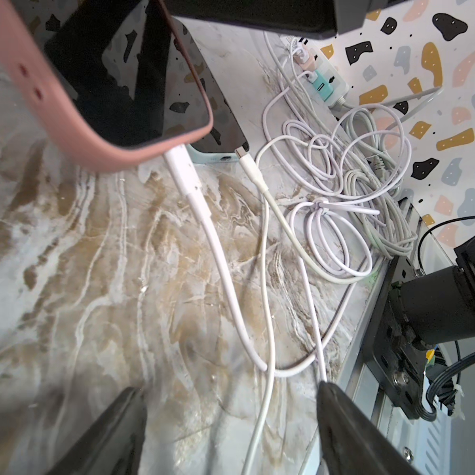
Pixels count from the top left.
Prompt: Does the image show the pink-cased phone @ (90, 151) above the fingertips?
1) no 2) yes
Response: 2

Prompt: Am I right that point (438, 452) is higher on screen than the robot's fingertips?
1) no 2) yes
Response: 1

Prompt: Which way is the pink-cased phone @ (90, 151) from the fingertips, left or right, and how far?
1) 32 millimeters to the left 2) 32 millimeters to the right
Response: 1

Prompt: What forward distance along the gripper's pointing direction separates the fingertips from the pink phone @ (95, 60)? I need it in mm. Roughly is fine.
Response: 17 millimeters

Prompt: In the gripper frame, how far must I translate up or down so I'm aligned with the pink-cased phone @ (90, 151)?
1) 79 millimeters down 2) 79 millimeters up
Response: 2

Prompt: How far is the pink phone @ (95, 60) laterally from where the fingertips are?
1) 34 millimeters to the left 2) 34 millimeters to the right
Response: 1

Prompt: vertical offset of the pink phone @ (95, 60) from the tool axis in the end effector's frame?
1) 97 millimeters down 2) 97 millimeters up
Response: 2

